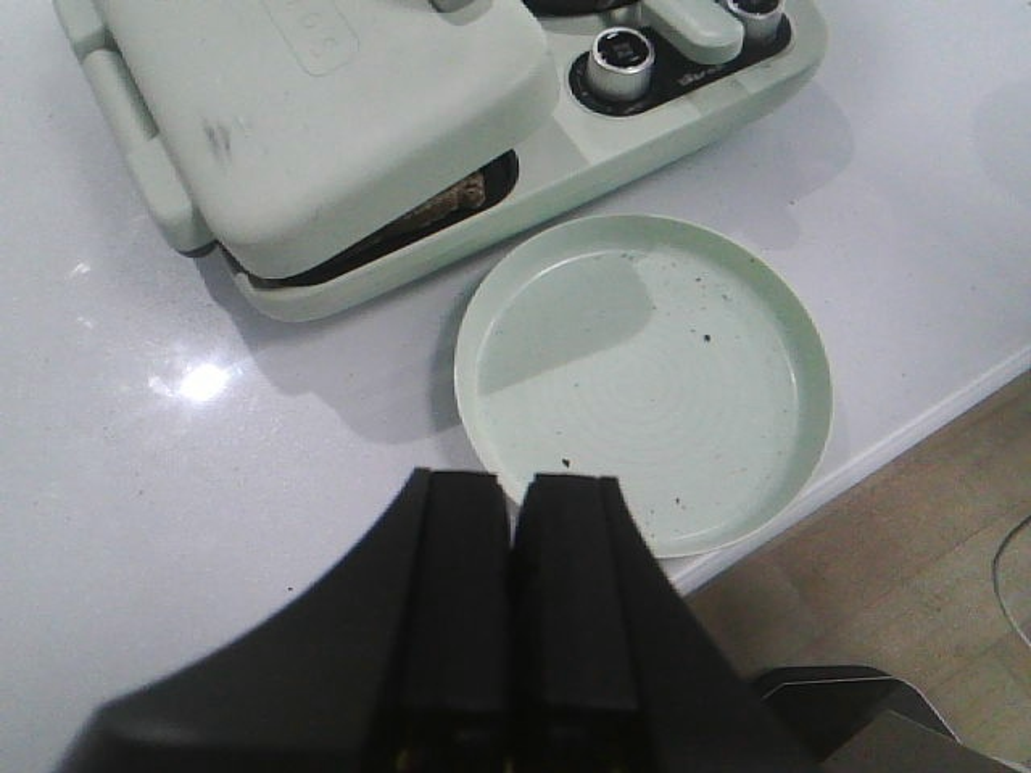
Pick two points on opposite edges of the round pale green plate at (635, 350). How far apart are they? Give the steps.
True size ≈ 18.4 cm
Opposite edges: (467, 309), (821, 446)
Size in the image = √((821 - 467)² + (446 - 309)²) = 380 px
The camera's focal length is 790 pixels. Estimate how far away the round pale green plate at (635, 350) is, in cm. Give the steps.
Distance from the camera = focal length · true size / size in the image = 790 · 18.4 / 380 = 38.3 cm
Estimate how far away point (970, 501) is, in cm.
122.3
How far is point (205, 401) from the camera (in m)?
0.39
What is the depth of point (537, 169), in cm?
39.0
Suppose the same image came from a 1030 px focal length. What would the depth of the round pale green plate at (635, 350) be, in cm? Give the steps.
Distance from the camera = focal length · true size / size in the image = 1030 · 18.4 / 380 = 49.9 cm
